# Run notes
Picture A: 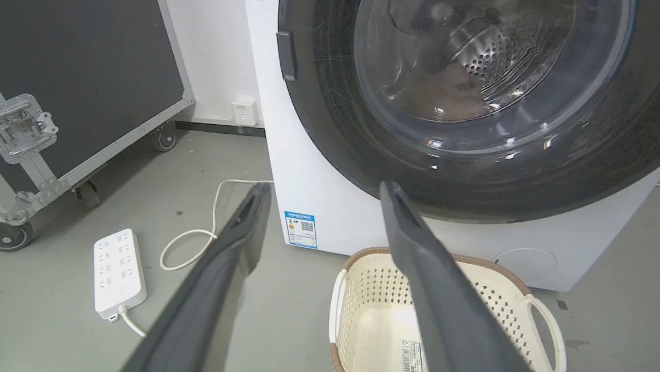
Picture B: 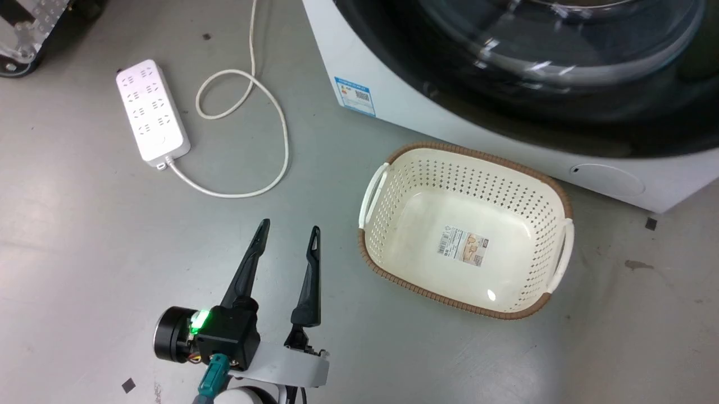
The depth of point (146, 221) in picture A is 0.81 m.
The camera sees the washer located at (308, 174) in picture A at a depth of 0.53 m.
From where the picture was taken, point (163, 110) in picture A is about 1.01 m away.
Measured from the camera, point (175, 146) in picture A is 1.17 m away.
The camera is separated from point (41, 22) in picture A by 0.58 m.
